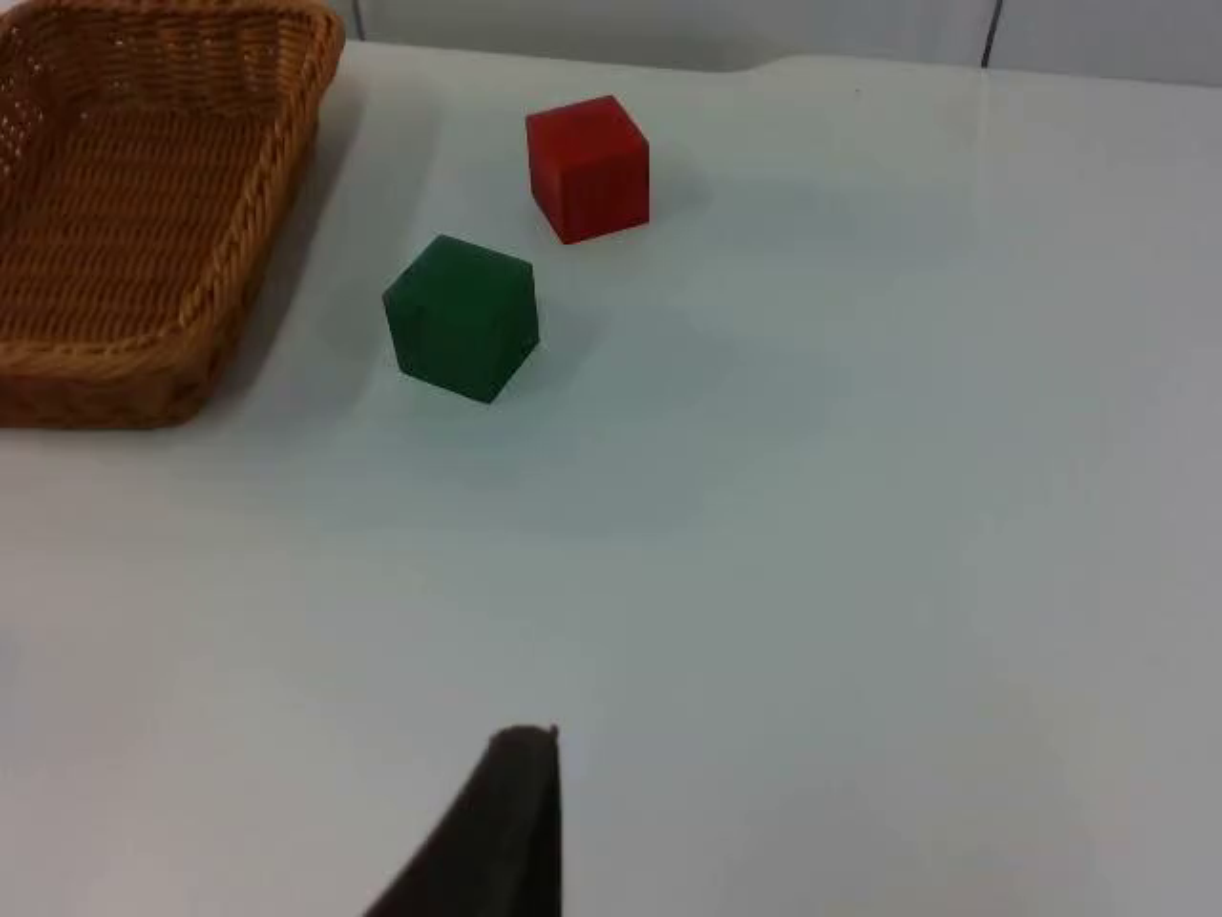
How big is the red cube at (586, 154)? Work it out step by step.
Real size ≈ 6.7 cm
Endpoints: (574, 104), (606, 234)
Size in pixels = √((606 − 574)² + (234 − 104)²) = 134 px
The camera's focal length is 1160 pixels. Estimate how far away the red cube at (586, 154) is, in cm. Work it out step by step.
Distance from the camera = focal length × real size / size in pixels = 1160 × 6.7 / 134 = 58.0 cm
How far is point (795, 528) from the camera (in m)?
0.487
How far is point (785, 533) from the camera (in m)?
0.485
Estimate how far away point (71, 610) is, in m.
0.467
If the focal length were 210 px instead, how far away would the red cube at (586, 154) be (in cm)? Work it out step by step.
Distance from the camera = focal length × real size / size in pixels = 210 × 6.7 / 134 = 10.5 cm
